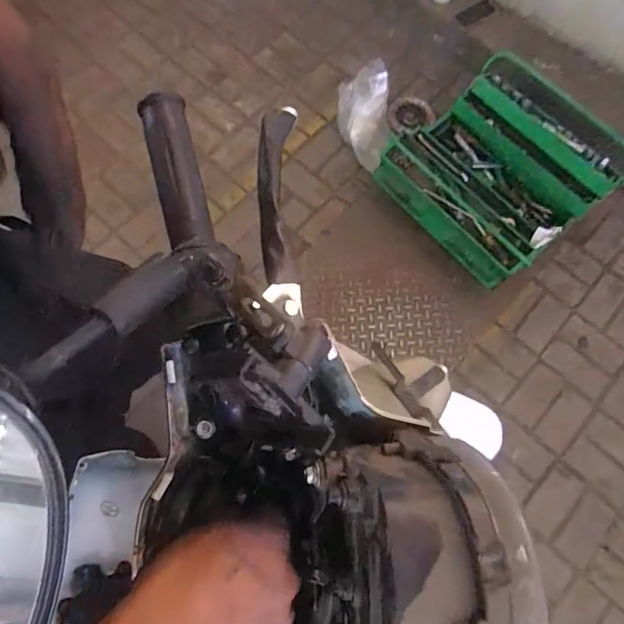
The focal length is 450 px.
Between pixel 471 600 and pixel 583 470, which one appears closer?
pixel 471 600

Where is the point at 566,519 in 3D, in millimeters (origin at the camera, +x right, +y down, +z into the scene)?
(740, 619, 1381)

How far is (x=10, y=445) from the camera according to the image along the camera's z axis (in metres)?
0.625

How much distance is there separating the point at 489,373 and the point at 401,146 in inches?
30.24

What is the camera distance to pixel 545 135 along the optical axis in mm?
1670

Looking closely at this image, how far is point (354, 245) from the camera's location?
1.609 m

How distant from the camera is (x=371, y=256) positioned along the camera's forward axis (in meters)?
1.599

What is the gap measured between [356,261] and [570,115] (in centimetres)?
83.3

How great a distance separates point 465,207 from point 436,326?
377 millimetres

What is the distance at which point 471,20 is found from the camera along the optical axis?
191.9 cm

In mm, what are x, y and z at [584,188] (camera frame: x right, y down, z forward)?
(859, -384, 1605)

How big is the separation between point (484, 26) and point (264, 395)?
6.914 ft

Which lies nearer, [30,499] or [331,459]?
[331,459]

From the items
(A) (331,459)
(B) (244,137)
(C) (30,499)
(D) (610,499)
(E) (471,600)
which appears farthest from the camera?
(B) (244,137)

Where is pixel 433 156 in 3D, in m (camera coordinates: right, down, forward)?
(0.376, -0.485, 1.545)

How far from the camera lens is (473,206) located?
1.488 meters

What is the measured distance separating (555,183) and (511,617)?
165.1 centimetres

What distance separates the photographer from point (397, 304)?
1.549 meters

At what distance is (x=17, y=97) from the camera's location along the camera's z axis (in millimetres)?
221

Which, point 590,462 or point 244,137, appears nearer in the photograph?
point 590,462

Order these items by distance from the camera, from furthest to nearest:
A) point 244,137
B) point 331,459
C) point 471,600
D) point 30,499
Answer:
point 244,137 → point 30,499 → point 331,459 → point 471,600

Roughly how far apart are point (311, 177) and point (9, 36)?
140.9cm

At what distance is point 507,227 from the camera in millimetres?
1487
